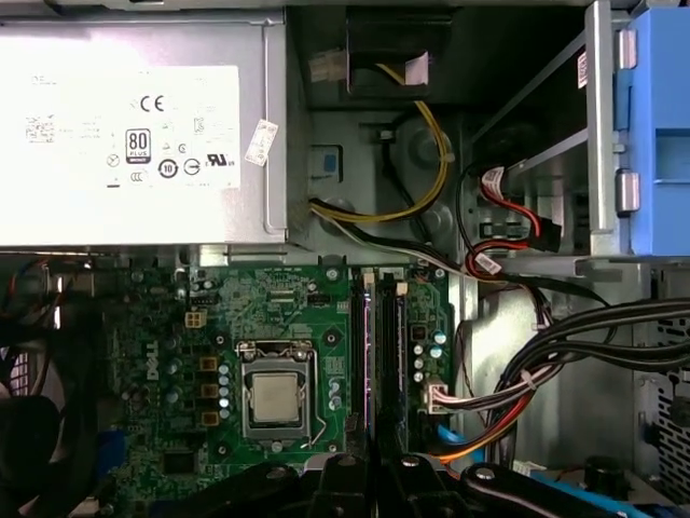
1. Work out whether point (x=553, y=373) or point (x=339, y=426) is the more distant one.
point (x=339, y=426)
2. What's the distance from my viewpoint to point (x=50, y=112)?
5.8 inches
3. Measure point (x=162, y=349) to point (x=50, y=112), straight line.
7.1 inches
4. How much farther away does point (x=162, y=349) sit than point (x=210, y=113)?
5.6 inches
5. If you stretched a string from point (x=577, y=132) straight to point (x=609, y=257), how long would it be?
2.0 inches
